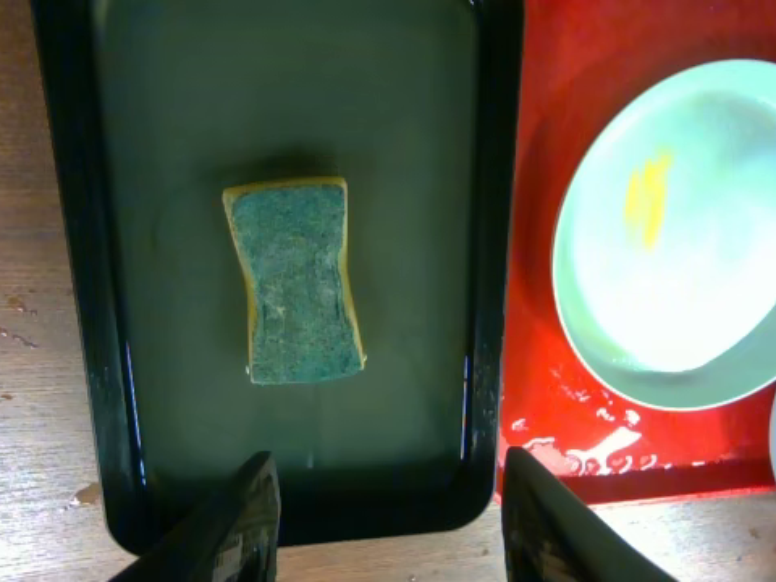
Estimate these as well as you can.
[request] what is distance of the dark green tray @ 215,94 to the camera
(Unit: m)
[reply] approximately 0.240 m
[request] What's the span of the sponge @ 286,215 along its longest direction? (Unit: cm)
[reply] approximately 9.4 cm
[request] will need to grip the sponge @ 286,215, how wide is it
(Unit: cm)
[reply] approximately 4.6 cm
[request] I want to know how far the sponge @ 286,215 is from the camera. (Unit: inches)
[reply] approximately 9.1 in
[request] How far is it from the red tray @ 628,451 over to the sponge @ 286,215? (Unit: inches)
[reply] approximately 9.9 in
